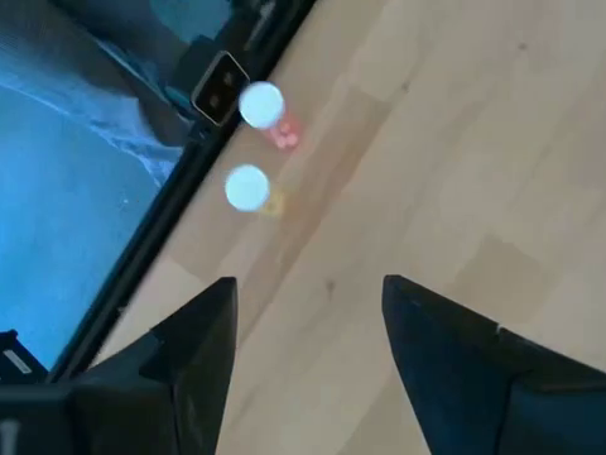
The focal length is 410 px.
proximity winner the point at (469, 143) vs the point at (212, 417):
the point at (212, 417)
depth reading for the point at (371, 177):
11.3 inches
range to the point at (296, 195):
11.7 inches
the point at (511, 56) camera depth:
10.7 inches
depth reading for the point at (368, 175):
11.3 inches
depth of the point at (191, 54):
10.6 inches
the point at (191, 54)–the point at (212, 417) distance:
9.9 inches
true distance the point at (511, 56) to the point at (368, 175):
4.7 inches
